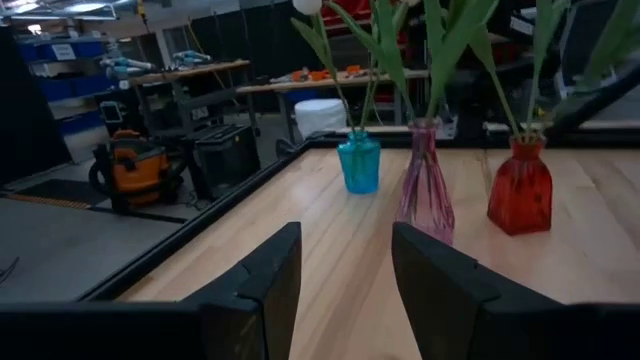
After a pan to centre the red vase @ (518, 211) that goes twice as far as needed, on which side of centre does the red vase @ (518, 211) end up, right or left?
left
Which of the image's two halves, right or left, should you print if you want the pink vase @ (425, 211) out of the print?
left
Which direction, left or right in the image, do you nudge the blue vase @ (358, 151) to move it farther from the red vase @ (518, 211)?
left
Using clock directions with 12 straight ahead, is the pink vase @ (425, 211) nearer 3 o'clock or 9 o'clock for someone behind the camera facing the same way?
3 o'clock
